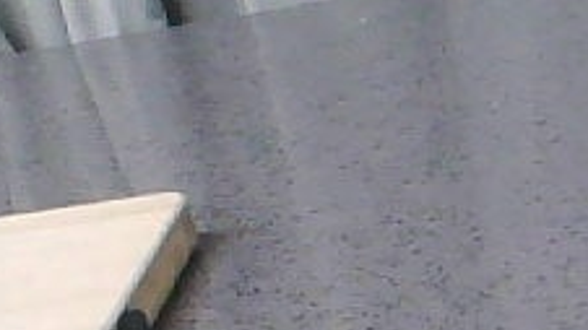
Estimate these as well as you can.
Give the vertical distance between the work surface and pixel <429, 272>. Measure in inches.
Its height is 0.0 inches.
